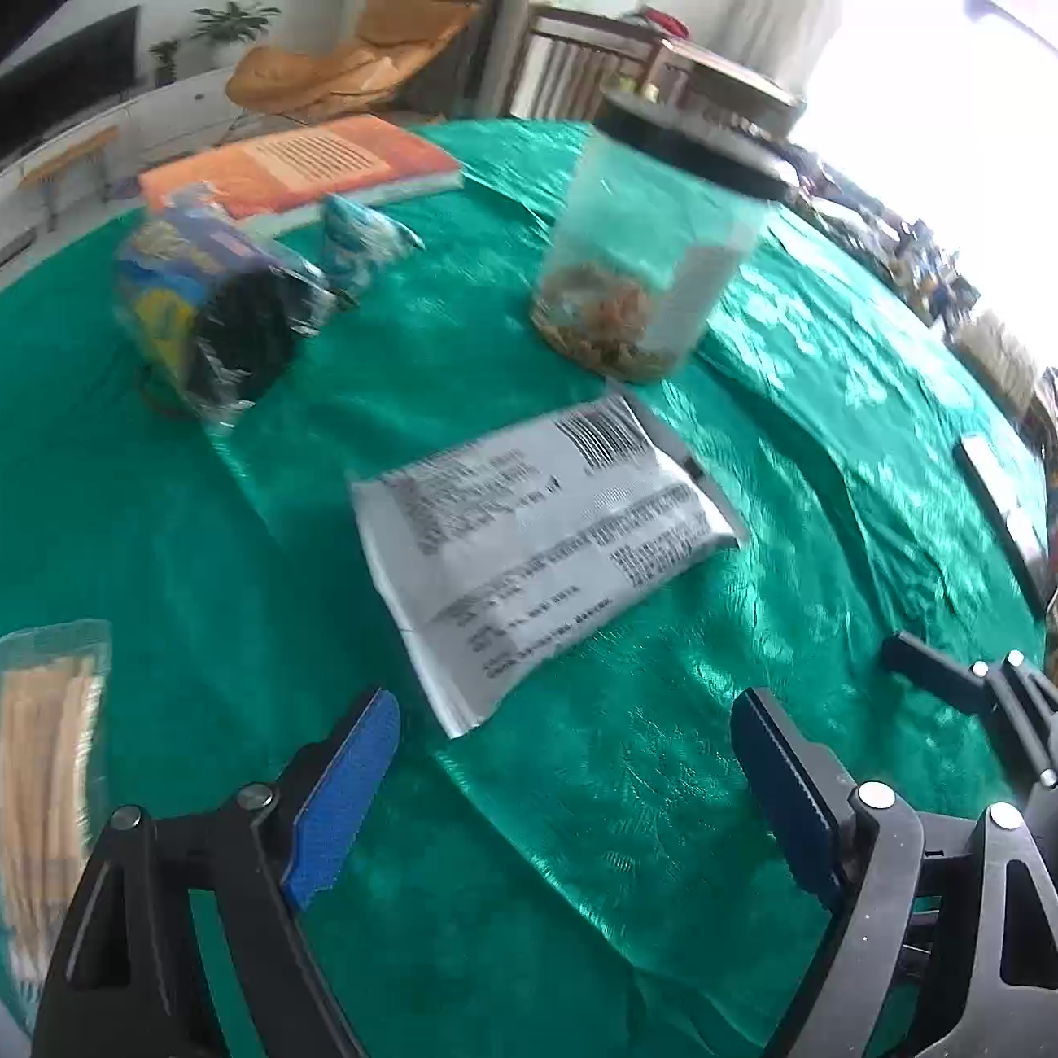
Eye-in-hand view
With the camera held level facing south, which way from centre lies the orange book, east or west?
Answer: east
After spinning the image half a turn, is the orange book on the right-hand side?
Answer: yes
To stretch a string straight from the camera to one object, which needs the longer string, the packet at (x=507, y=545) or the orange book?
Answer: the orange book
